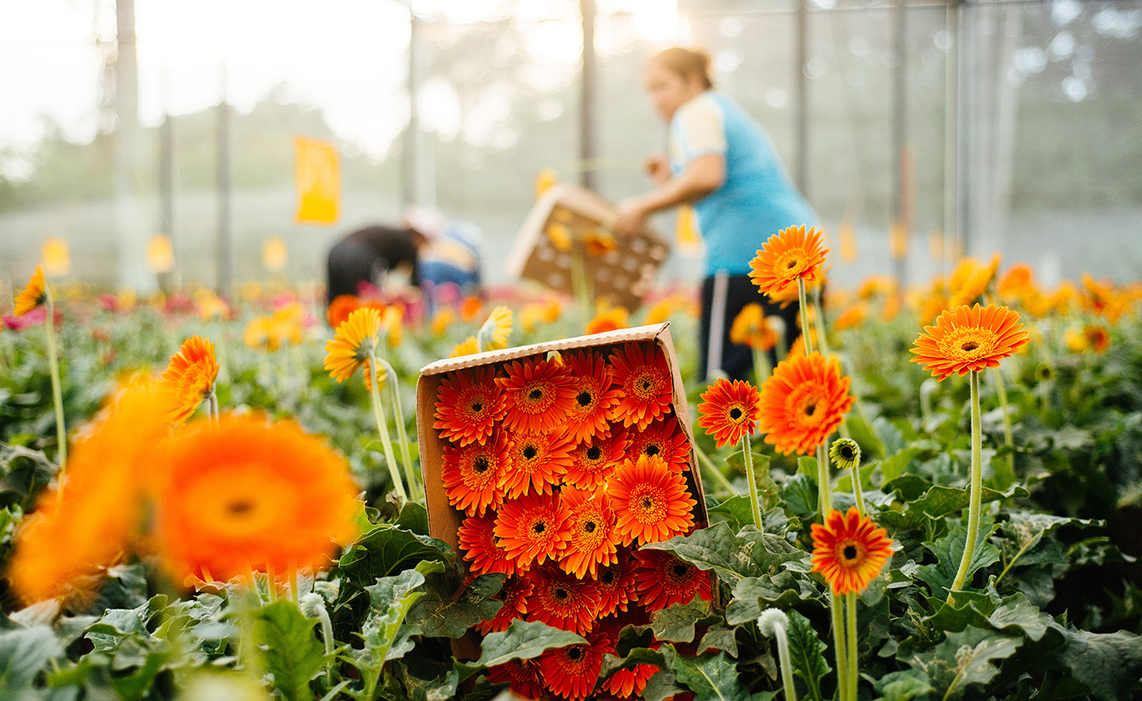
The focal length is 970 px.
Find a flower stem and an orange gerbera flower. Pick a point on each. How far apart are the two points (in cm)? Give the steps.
Flower stem: pixel (973, 493), depth ≈ 78.4 cm
Orange gerbera flower: pixel (251, 499), depth ≈ 59.1 cm
Gap in the image plane ≈ 52.2 cm
Depth gap = 78.4 - 59.1 = 19.3 cm
Distance = √(gap in the image plane² + depth gap²) = √(52.2² + 19.3²) = 55.7 cm
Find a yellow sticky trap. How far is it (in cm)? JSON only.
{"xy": [316, 181], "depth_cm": 269.4}
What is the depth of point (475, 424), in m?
0.85
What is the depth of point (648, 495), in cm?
82.4
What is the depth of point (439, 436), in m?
0.86
